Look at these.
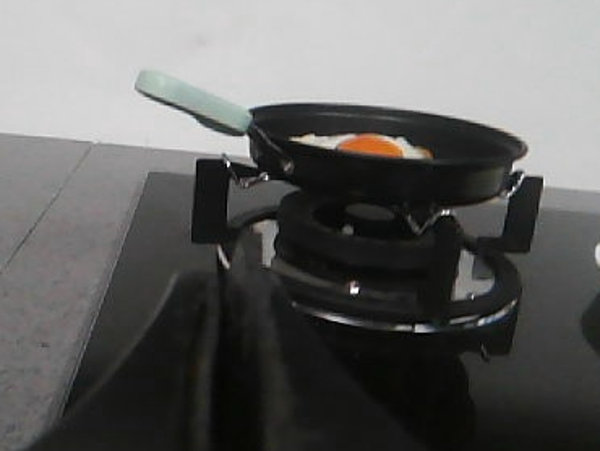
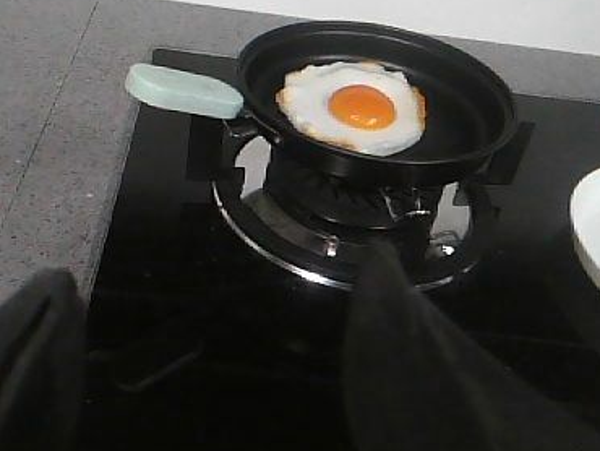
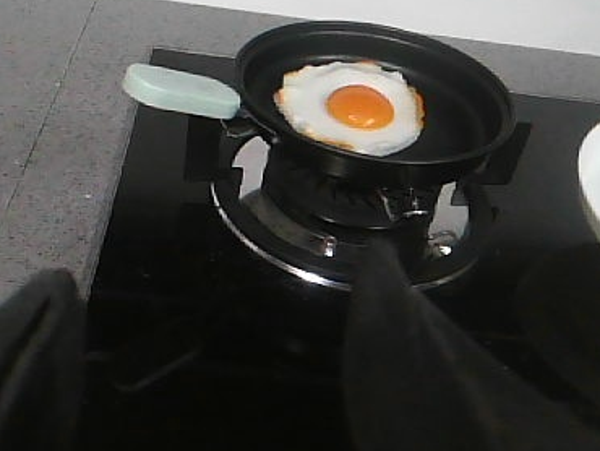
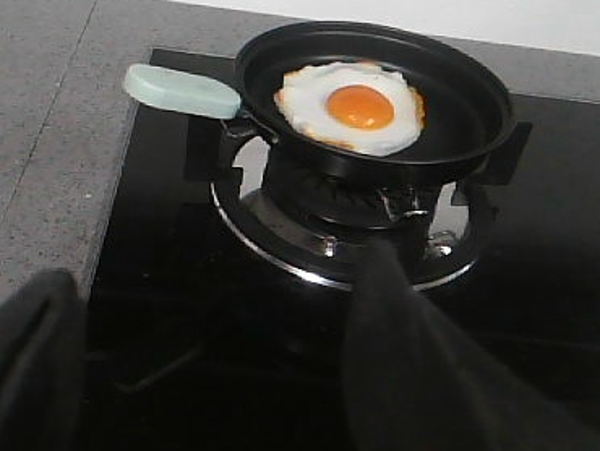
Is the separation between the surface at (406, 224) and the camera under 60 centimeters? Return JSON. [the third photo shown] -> {"value": true}
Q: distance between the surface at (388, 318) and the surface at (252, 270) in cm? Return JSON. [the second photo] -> {"value_cm": 34.7}
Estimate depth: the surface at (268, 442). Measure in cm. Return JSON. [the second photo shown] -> {"value_cm": 37.4}
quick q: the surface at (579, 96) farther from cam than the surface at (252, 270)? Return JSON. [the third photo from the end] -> {"value": true}
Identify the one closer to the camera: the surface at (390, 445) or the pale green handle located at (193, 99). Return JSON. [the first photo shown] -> {"value": "surface at (390, 445)"}
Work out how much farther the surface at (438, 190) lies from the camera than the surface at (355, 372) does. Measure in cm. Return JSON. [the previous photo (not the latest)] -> {"value_cm": 34.6}
